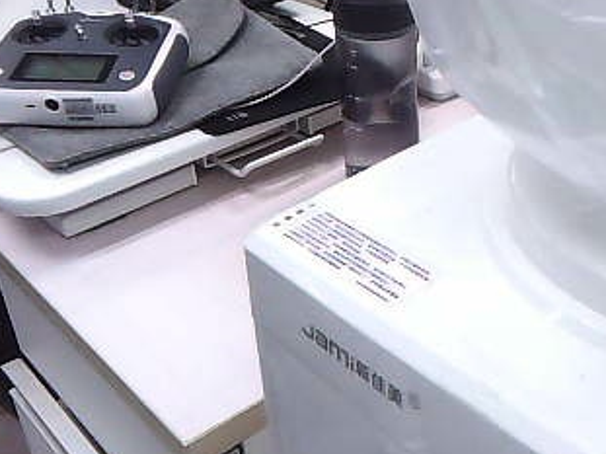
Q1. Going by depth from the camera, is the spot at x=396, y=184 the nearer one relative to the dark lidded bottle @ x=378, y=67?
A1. yes

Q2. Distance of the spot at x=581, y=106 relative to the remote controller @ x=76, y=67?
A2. about 25.6 inches

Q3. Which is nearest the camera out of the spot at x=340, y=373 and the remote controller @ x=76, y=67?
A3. the spot at x=340, y=373

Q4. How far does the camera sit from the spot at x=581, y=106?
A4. about 9.2 inches

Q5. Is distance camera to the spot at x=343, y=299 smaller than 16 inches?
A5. yes

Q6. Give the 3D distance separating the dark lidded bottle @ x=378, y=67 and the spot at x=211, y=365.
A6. about 11.3 inches

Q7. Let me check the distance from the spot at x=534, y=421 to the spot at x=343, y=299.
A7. about 3.5 inches

